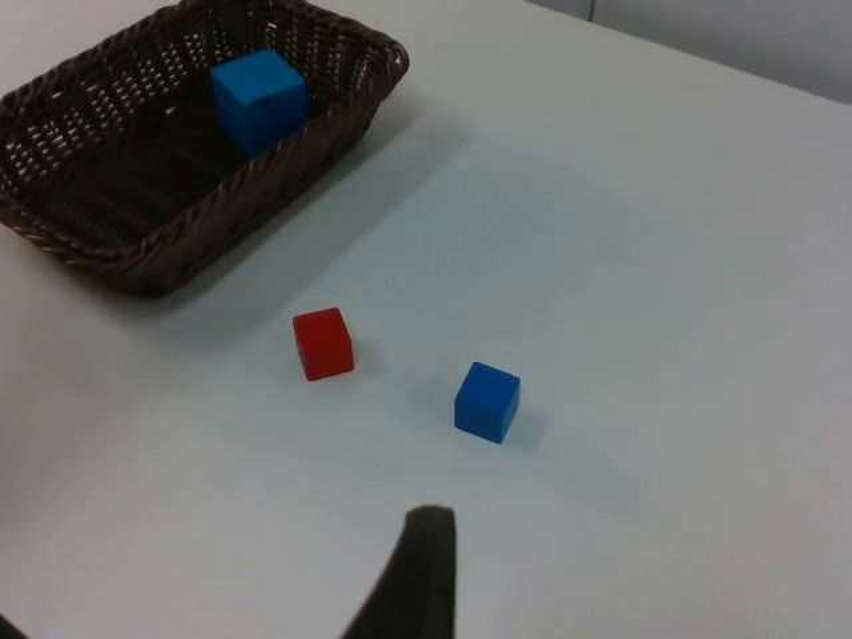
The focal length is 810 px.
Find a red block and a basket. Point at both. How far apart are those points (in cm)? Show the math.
Red block: at (324, 340), depth ~ 46.3 cm
Basket: at (125, 183), depth ~ 58.9 cm
Gap across the image ~ 19.4 cm
Depth gap = 58.9 - 46.3 = 12.6 cm
Distance = sqrt(gap across the image**2 + depth gap**2) = sqrt(19.4**2 + 12.6**2) = 23.1 cm
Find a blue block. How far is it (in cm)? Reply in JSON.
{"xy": [261, 93], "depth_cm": 56.1}
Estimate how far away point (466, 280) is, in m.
0.54
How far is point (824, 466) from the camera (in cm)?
44.5
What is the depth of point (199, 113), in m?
0.64
